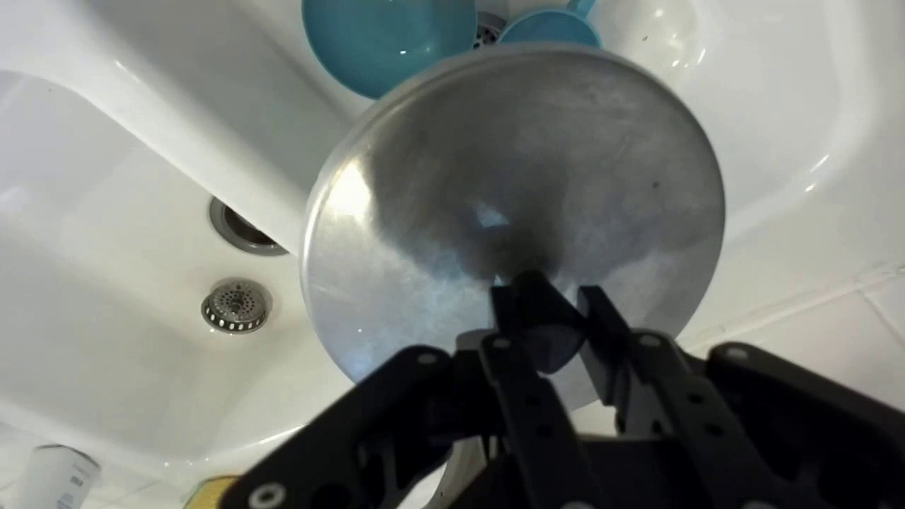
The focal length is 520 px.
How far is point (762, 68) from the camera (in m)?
0.403
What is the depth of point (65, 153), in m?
0.556
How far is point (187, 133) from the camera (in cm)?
35.5
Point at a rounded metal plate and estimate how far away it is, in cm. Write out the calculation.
Pixel: (529, 161)
Endpoints: (305, 231), (718, 171)
Size in the image = sqrt((718 - 305)^2 + (231 - 171)^2) = 417 px
Physical size: about 13.5 cm
Depth = focal length * physical size / size in the image = 520 * 13.5 / 417 = 16.8 cm
